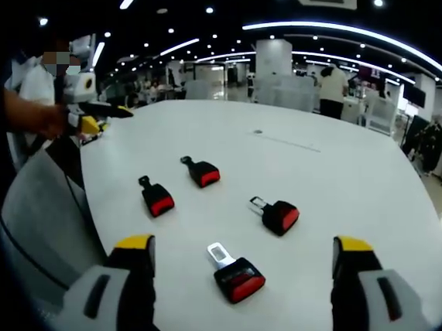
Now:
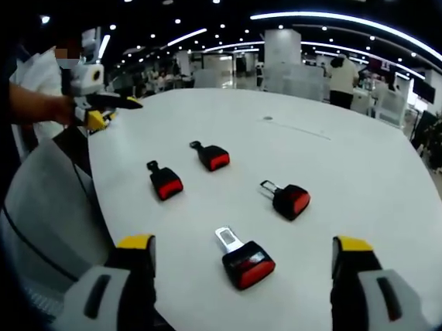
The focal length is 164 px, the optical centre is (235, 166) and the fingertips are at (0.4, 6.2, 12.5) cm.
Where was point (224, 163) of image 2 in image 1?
[214, 180]
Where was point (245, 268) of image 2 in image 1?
[237, 283]
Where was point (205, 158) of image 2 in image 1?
[196, 175]
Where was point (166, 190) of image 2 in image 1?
[158, 207]
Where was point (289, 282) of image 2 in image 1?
[281, 295]
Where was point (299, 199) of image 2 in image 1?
[288, 214]
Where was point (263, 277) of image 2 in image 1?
[254, 291]
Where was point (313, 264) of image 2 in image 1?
[303, 277]
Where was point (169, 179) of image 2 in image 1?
[161, 196]
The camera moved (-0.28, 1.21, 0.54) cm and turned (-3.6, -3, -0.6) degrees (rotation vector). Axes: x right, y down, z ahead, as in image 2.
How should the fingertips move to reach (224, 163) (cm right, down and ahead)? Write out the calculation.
In image 1: (214, 180)
Lens distortion: small
Without the rotation = (214, 180) rotated by (3.6, 3, 0.6) degrees = (223, 169)
Parallax in y = 169 - 163 = 6 px, too small to triangulate
Estimated depth ≈ 34.2 cm
Right of the camera = (x - centre x) × depth / focal length = (224 - 235) × 34.2 / 164 = -2.3 cm
Down from the camera = (y - centre y) × depth / focal length = (163 - 166) × 34.2 / 164 = -0.6 cm
From the fingertips = (right, down, depth) - fingertips = (-2.3, -0.6, 34.2) - (0.4, 6.2, 12.5) = (-2.7, -6.8, 21.7) cm
Between the fingers? no
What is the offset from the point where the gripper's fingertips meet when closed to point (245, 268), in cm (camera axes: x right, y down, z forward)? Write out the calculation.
In image 1: (237, 283)
Lens distortion: too large to triangulate
Estimated depth ≈ 14.8 cm
Right of the camera ≈ 1.1 cm
Down from the camera ≈ 10.7 cm
From the fingertips = (right, down, depth) - fingertips = (1.1, 10.7, 14.8) - (0.4, 6.2, 12.5) = (0.7, 4.5, 2.3) cm
Between the fingers? no
